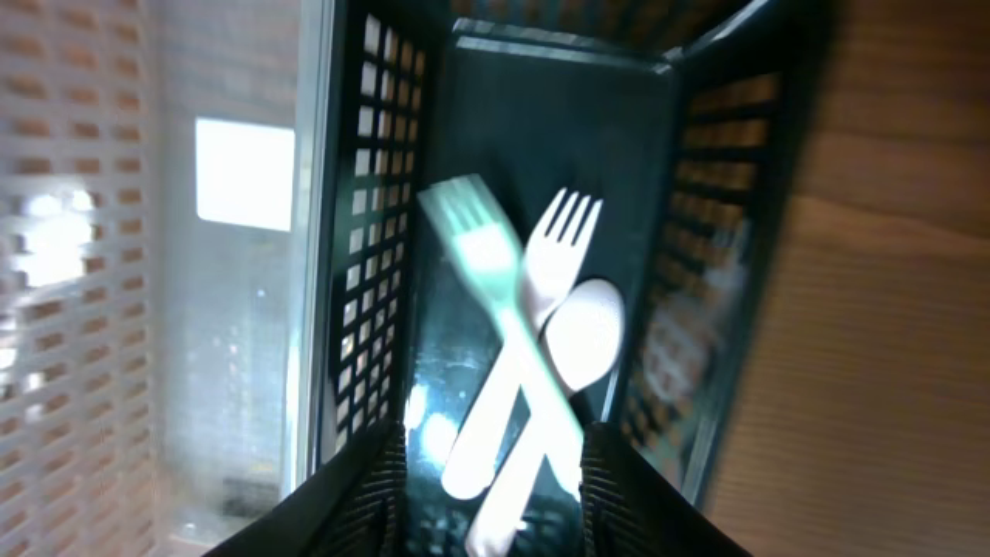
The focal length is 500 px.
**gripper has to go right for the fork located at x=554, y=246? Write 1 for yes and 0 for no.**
1

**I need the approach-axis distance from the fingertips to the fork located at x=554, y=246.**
~13.0 centimetres

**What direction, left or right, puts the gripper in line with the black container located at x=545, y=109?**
right

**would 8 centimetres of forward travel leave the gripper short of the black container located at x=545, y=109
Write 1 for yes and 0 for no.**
1

